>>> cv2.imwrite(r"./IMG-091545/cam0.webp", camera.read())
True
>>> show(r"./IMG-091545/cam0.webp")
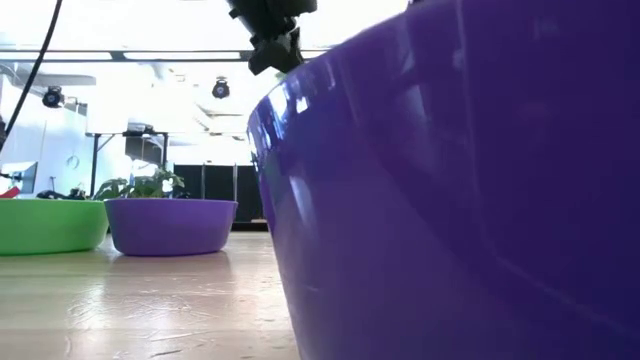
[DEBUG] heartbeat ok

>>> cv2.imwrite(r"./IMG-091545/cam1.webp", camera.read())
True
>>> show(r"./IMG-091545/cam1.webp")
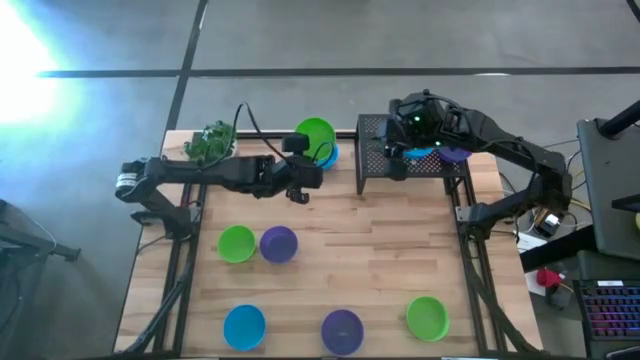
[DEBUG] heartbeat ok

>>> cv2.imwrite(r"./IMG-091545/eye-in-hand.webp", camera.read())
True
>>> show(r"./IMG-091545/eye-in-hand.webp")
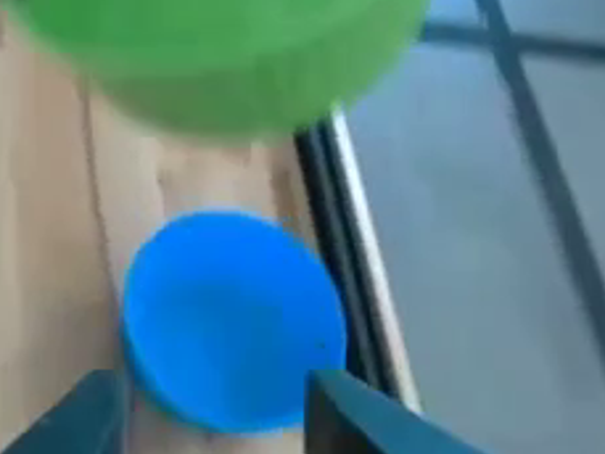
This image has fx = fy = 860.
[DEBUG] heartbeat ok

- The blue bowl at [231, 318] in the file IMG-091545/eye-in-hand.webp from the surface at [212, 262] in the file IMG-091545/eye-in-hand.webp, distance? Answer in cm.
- 3.4 cm.
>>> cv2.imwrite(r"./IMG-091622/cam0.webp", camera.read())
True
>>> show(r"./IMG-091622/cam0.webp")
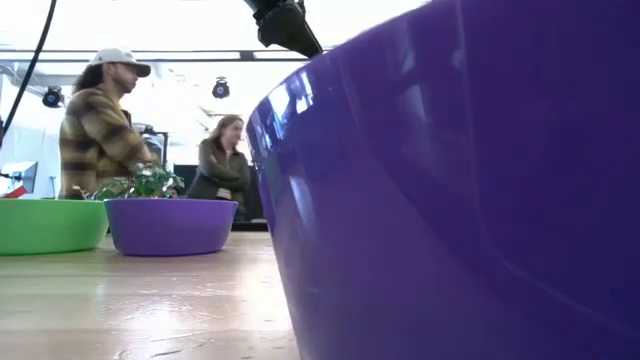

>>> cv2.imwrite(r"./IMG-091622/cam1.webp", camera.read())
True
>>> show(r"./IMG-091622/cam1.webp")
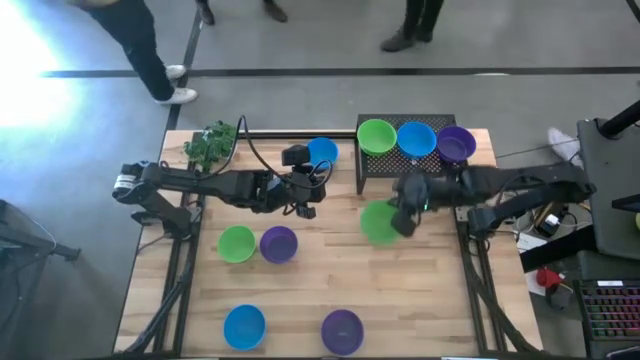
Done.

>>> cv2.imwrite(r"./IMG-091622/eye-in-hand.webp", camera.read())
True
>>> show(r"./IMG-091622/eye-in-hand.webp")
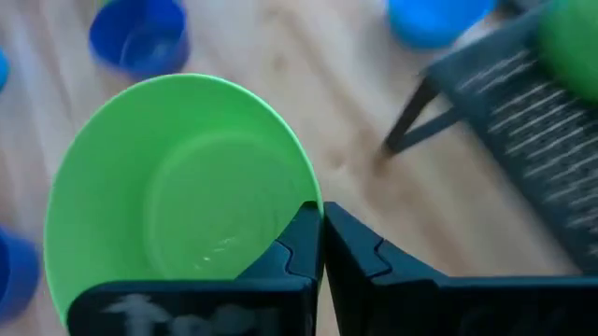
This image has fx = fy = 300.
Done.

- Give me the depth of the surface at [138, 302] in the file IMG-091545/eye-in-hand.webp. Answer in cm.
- 44.5 cm.
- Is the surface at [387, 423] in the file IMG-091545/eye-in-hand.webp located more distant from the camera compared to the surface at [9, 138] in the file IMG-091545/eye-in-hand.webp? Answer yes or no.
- No.
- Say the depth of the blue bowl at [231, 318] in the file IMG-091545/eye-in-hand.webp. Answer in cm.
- 48.3 cm.
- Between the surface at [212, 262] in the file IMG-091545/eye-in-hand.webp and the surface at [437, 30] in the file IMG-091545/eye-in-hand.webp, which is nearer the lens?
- The surface at [212, 262] in the file IMG-091545/eye-in-hand.webp.
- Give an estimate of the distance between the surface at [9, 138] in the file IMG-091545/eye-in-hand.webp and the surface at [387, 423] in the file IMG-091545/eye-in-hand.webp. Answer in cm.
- 43.3 cm.
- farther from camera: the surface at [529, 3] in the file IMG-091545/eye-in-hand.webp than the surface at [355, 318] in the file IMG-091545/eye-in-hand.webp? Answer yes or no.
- Yes.
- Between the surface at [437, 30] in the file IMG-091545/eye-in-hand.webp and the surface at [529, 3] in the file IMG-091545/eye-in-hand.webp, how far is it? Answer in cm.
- 32.6 cm.
